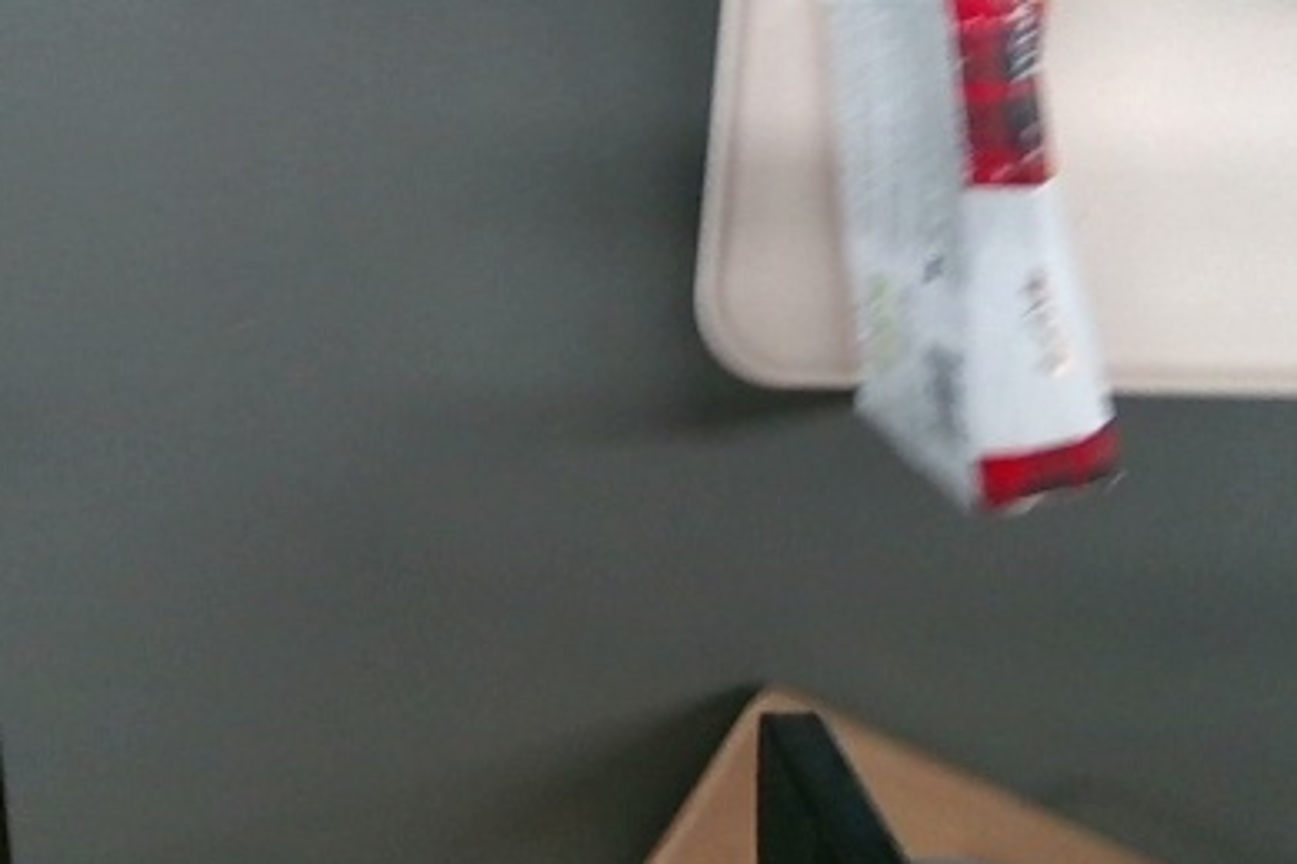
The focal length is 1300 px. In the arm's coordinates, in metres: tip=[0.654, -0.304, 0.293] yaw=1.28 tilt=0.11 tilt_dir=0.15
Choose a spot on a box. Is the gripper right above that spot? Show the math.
Box: pixel (961, 65)
Where the gripper would land: (385, 249)
Offset right in the image ≈ 0.144 m
Offset up in the image ≈ 0.068 m
Image right, in the arm's axes = (cos(yaw), sin(yaw)) = (cos(1.28), sin(1.28)) = (0.287, 0.958)
Image up, in the arm's axes = (-sin(yaw), cos(yaw)) = (-0.958, 0.287)
Move = offset right × image right + offset up × image up = 0.144 × (0.287, 0.958) + 0.068 × (-0.958, 0.287) = (-0.024, 0.157) m
Target = tip + move = (0.654, -0.304) + (-0.024, 0.157) = (0.630, -0.147) m
Length of the move = √((-0.024)² + 0.157²) = 0.159 m
Lined up (within 0.02 m)? 0.159 ≥ 0.02, so no
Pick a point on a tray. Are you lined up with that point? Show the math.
Tray: pixel (1291, 1)
Where the gripper would land: (385, 249)
Offset right in the image ≈ 0.302 m
Offset up in the image ≈ 0.079 m
Image right, in the arm's axes = (cos(yaw), sin(yaw)) = (cos(1.28), sin(1.28)) = (0.287, 0.958)
Image up, in the arm's axes = (-sin(yaw), cos(yaw)) = (-0.958, 0.287)
Move = offset right × image right + offset up × image up = 0.302 × (0.287, 0.958) + 0.079 × (-0.958, 0.287) = (0.011, 0.312) m
Target = tip + move = (0.654, -0.304) + (0.011, 0.312) = (0.665, 0.008) m
Length of the move = √(0.011² + 0.312²) = 0.312 m
Lined up (within 0.02 m)? 0.312 ≥ 0.02, so no
